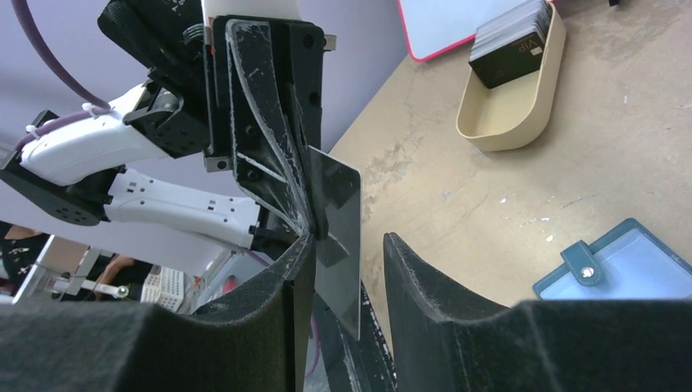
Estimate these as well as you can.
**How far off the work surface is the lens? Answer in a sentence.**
The camera is 349 mm above the work surface.

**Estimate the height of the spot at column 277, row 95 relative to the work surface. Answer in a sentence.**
The spot at column 277, row 95 is 294 mm above the work surface.

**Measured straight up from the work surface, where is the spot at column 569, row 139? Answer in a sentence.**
Measured up from the work surface, the spot at column 569, row 139 is at 0 mm.

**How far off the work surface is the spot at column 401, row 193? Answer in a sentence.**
The spot at column 401, row 193 is 0 mm above the work surface.

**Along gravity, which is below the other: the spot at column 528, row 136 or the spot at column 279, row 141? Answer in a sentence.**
Of the spot at column 528, row 136 and the spot at column 279, row 141, the spot at column 528, row 136 is lower.

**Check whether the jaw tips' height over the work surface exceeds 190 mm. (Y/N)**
Y

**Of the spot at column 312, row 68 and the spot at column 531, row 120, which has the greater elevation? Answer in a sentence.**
Of the spot at column 312, row 68 and the spot at column 531, row 120, the spot at column 312, row 68 is higher.

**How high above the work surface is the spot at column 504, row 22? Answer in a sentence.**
Measured up from the work surface, the spot at column 504, row 22 is at 61 mm.

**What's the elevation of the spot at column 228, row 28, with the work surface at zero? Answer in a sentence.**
Measured up from the work surface, the spot at column 228, row 28 is at 331 mm.

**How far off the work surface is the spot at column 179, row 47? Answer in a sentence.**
Relative to the work surface, the height of the spot at column 179, row 47 is 345 mm.

